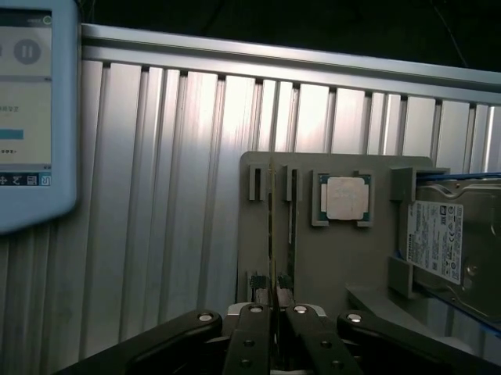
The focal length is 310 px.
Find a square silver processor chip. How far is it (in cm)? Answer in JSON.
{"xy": [347, 198], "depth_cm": 30.8}
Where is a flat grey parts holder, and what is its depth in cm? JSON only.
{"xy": [314, 266], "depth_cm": 31.9}
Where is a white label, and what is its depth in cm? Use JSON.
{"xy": [437, 239], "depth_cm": 25.6}
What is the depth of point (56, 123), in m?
0.29
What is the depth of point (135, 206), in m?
0.32
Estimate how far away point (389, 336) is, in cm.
9.0
